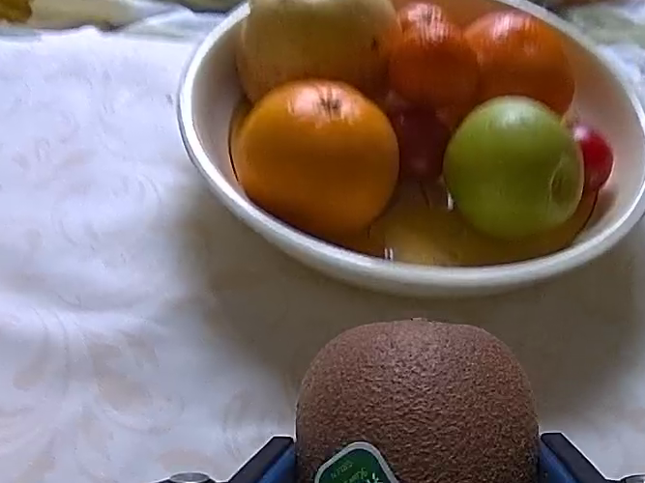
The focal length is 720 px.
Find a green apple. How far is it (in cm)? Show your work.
Pixel: (513, 167)
Edge pixels: (488, 103), (536, 236)
Span in the image = √((536 − 488)² + (236 − 103)²) = 141 px
Actual span ≈ 5.1 cm
Distance from the camera = focal length × actual span / span in the image = 720 × 5.1 / 141 = 26.0 cm
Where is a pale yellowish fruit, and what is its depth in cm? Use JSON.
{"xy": [312, 35], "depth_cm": 26.1}
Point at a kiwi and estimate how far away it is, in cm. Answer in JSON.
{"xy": [416, 465], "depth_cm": 12.2}
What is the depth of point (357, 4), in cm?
26.6
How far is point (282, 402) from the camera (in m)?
0.228
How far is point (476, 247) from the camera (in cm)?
26.9
